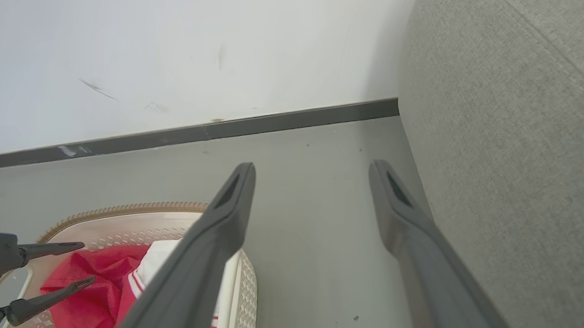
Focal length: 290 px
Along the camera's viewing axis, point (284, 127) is sixty-one centimetres out.
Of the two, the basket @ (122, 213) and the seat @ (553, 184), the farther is the basket.
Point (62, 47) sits forty-six centimetres from the camera.
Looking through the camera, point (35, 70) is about fifty centimetres away.
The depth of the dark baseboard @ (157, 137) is sixty-five centimetres.
